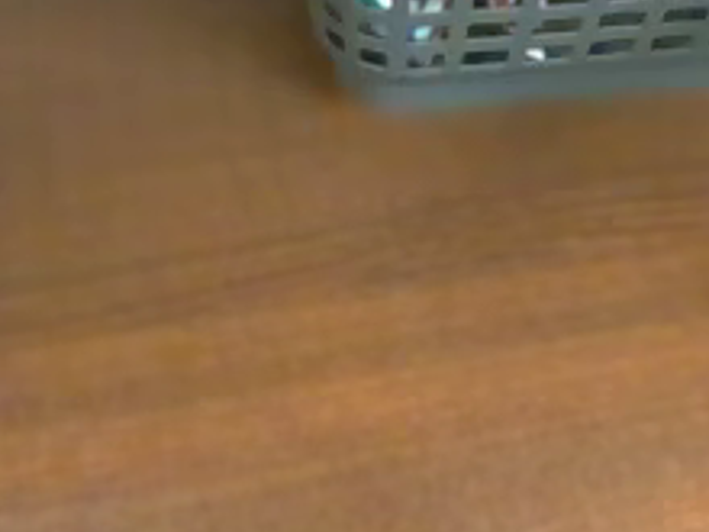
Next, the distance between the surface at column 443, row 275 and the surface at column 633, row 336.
About 106 millimeters.

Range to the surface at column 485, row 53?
It's roughly 593 millimeters from the lens.

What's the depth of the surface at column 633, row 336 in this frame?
Somewhere near 547 millimeters.

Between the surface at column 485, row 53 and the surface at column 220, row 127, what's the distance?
I get 158 millimeters.

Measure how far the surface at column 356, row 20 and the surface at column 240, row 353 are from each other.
Just about 184 millimeters.

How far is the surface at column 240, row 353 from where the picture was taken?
Roughly 538 millimeters from the viewpoint.

